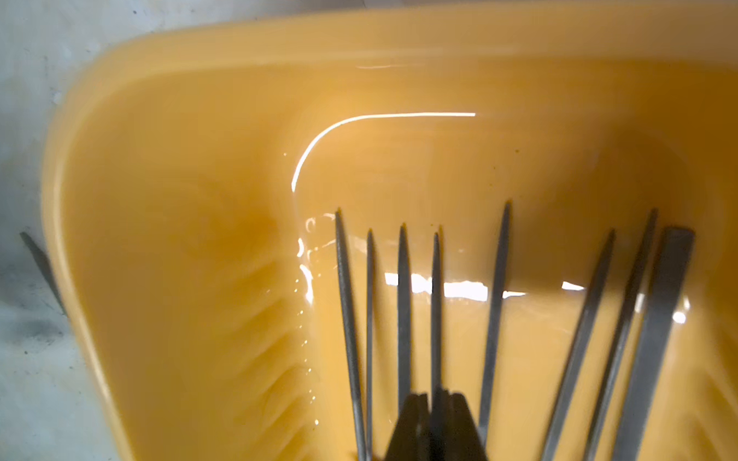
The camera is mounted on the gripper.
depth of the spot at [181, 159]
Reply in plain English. 4.0 inches or so.
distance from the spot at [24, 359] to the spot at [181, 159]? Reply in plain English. About 10.9 inches, straight-line.
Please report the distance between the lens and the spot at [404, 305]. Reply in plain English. I'd estimate 5.4 inches.
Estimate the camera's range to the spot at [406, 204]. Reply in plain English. The spot at [406, 204] sits about 4.8 inches away.
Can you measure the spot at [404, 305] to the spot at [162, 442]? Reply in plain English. I'd say 3.1 inches.
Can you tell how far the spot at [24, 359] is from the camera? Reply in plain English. That's 11.4 inches.
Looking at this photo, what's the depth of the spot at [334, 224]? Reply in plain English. It's about 5.4 inches away.
